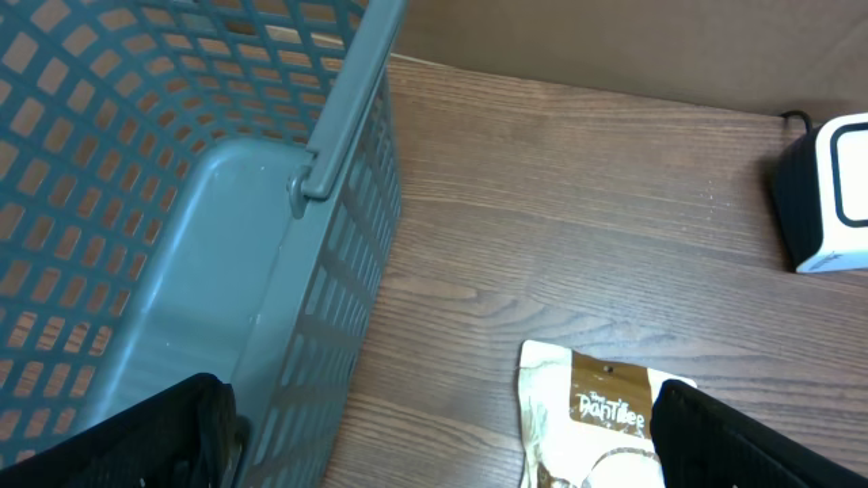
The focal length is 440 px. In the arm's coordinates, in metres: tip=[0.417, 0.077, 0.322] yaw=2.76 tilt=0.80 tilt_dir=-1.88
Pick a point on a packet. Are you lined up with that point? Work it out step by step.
Packet: at (586, 395)
Where the gripper would land if lowered straight down: (460, 401)
Gap right in the image ~ 0.106 m
Gap up in the image ~ 0.006 m
Image right, in the arm's axes = (cos(yaw), sin(yaw)) = (cos(2.76), sin(2.76)) = (-0.928, 0.372)
Image up, in the arm's axes = (-sin(yaw), cos(yaw)) = (-0.372, -0.928)
Move = gap right * image right + gap up * image up = 0.106 * (-0.928, 0.372) + 0.006 * (-0.372, -0.928) = (-0.101, 0.034) m
Target = tip + move = (0.417, 0.077) + (-0.101, 0.034) = (0.316, 0.111) m
Length of the move = sqrt((-0.101)**2 + 0.034**2) = 0.107 m
Lined up (within 0.02 m)? 0.107 >= 0.02, so no
